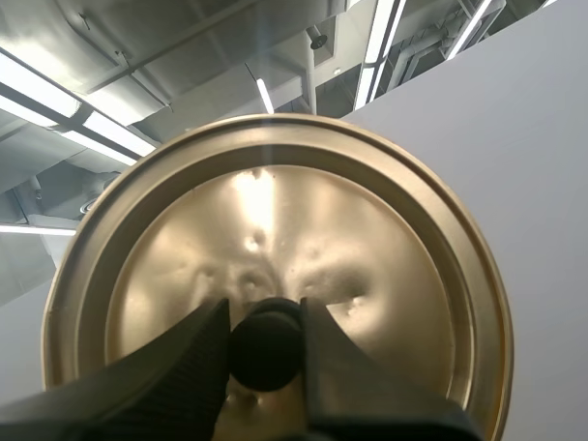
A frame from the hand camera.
camera-to-round gold metal lid at (x=395, y=259) distance - 0.14 meters
distance camera to the spot at (x=305, y=289) - 0.14 meters
depth reading for the spot at (x=364, y=193) - 0.15 meters
